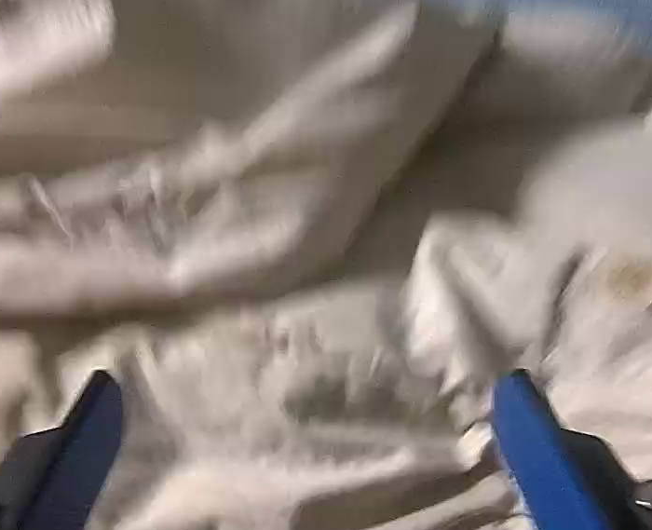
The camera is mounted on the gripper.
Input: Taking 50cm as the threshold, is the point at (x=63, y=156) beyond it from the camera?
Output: no
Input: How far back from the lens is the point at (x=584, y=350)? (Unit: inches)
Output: Close to 6.5in.
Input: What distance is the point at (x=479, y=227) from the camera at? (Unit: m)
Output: Close to 0.205m.
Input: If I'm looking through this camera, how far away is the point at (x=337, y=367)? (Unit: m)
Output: The depth is 0.169m.
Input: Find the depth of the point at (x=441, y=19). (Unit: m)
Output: Approximately 0.248m.
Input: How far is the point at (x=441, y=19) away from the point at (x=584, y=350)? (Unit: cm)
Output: Roughly 16.6cm.
